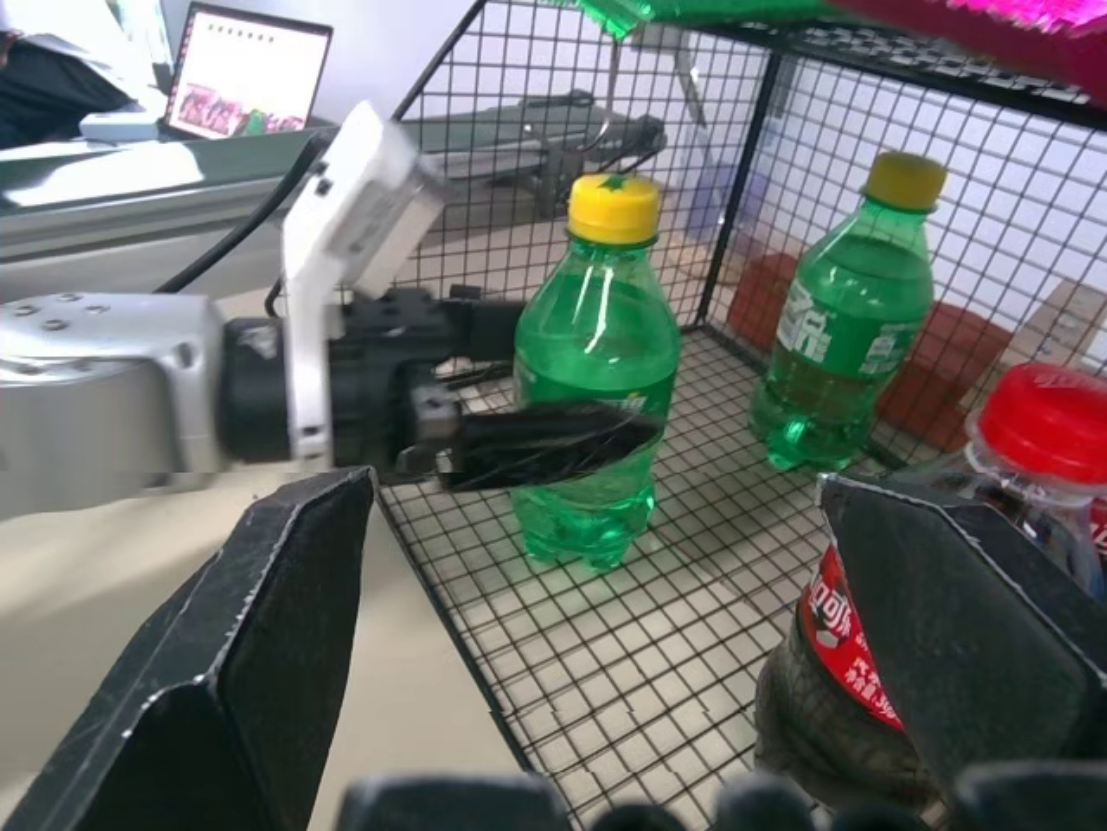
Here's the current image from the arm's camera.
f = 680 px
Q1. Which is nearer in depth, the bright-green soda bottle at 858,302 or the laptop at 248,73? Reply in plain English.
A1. The bright-green soda bottle is closer to the camera.

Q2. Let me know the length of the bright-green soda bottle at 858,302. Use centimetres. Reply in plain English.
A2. It comes to about 15.9 cm.

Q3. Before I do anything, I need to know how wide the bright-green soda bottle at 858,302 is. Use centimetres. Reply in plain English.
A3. About 5.9 cm.

